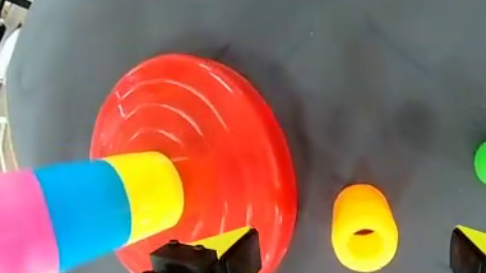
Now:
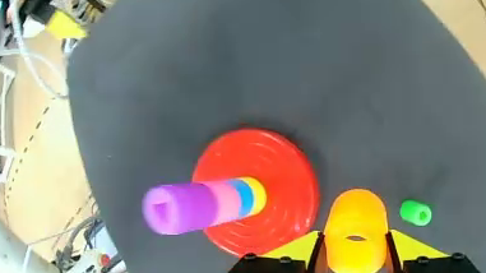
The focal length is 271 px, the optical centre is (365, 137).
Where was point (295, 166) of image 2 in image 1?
[230, 104]
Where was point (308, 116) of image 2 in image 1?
[255, 9]
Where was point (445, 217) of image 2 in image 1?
out of view
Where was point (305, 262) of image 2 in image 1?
on the gripper
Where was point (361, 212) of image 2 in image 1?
moved
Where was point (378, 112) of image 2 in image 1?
out of view
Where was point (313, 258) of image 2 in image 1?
on the gripper
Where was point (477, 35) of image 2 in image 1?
out of view
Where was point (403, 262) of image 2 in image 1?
on the gripper
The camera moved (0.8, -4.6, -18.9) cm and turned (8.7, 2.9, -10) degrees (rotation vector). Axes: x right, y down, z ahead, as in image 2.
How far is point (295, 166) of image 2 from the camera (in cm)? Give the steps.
Match in image 1: (230, 104)
Lens distortion: too large to triangulate
Depth ≈ 31.8 cm
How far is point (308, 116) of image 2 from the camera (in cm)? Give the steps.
Match in image 1: (255, 9)
Lens distortion: too large to triangulate
Depth ≈ 35.0 cm
